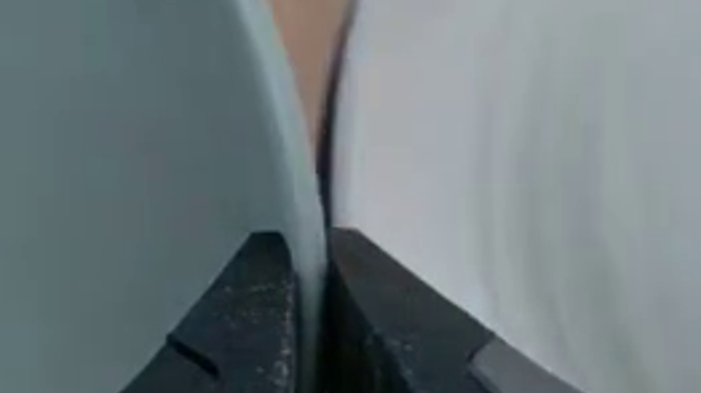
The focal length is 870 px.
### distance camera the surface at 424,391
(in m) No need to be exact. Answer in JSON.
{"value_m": 0.07}

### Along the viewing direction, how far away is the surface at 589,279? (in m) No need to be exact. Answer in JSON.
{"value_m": 0.14}

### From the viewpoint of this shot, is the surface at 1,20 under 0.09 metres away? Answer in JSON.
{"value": false}

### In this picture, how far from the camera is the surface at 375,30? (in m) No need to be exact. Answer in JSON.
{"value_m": 0.13}

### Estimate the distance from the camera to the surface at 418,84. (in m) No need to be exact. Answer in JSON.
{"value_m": 0.13}

